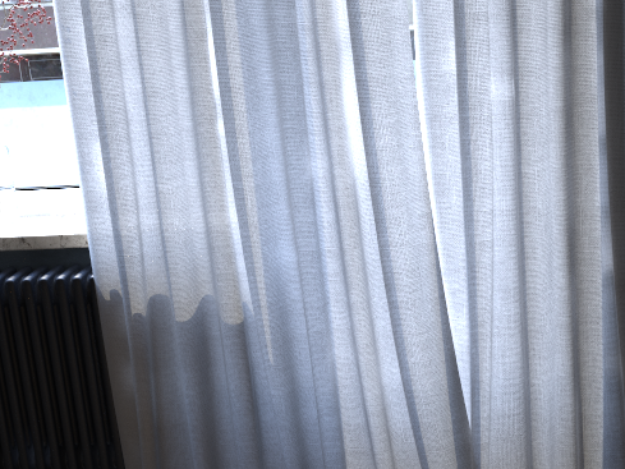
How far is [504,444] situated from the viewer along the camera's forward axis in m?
3.01

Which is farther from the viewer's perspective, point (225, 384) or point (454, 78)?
point (225, 384)

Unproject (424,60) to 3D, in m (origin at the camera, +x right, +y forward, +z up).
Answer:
(0.27, 2.76, 0.42)

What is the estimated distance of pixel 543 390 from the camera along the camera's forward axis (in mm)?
2901

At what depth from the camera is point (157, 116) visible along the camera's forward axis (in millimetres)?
2855

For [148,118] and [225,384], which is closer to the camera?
[148,118]

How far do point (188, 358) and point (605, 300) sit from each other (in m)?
1.10

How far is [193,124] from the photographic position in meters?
2.88

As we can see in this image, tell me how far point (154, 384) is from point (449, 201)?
942 millimetres

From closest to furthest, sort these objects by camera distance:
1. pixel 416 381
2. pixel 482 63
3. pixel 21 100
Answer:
pixel 482 63
pixel 416 381
pixel 21 100

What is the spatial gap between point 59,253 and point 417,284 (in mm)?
1040

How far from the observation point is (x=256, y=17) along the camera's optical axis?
280 centimetres

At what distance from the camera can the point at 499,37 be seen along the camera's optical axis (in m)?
2.73

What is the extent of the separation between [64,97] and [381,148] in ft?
3.46

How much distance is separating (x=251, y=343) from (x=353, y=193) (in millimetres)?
511

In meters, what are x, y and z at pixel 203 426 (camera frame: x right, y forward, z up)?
(-0.29, 3.06, -0.52)

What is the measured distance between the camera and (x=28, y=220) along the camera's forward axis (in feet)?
11.0

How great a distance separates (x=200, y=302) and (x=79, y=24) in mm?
759

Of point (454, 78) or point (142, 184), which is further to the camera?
point (142, 184)

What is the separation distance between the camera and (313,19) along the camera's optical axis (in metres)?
2.72

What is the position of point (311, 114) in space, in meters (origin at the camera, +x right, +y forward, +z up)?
(0.00, 2.81, 0.30)

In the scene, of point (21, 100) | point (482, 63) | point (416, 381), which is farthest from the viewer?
point (21, 100)

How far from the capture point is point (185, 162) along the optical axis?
2.92 metres
